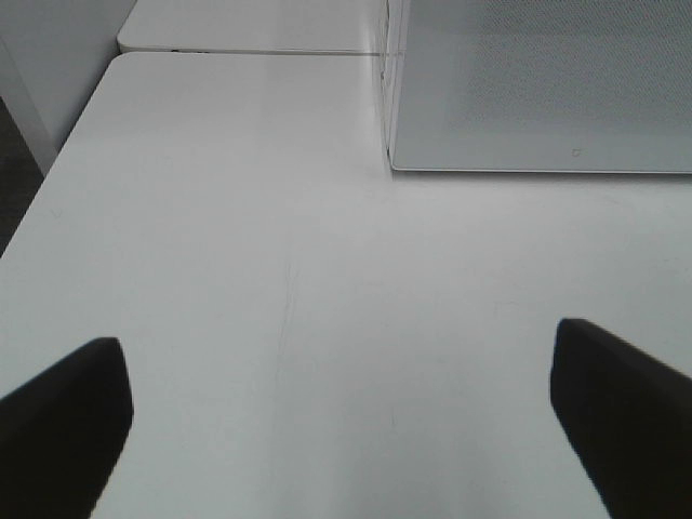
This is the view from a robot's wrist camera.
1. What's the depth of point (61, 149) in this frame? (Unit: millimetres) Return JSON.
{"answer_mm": 577}
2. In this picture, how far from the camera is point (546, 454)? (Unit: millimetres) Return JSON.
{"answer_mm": 350}
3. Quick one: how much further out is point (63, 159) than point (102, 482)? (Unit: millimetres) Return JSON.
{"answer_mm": 441}
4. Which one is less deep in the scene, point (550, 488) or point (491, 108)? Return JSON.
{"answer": "point (550, 488)"}
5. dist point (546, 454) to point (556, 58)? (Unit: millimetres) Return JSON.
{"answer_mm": 300}
